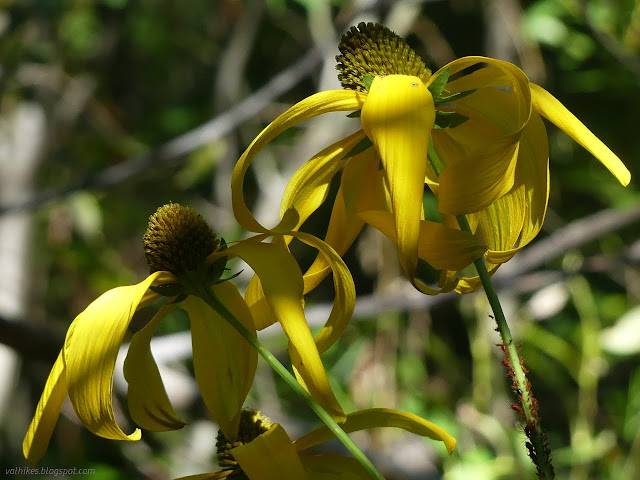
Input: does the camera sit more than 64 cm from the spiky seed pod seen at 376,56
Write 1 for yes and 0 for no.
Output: 0
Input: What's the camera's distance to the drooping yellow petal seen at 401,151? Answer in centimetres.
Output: 23.9 cm
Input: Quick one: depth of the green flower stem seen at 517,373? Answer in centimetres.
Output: 24.2 cm
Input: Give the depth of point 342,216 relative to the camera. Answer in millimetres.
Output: 270 mm
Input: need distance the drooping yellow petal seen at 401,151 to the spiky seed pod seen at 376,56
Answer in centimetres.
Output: 6.5 cm
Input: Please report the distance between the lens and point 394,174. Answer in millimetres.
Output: 237 mm
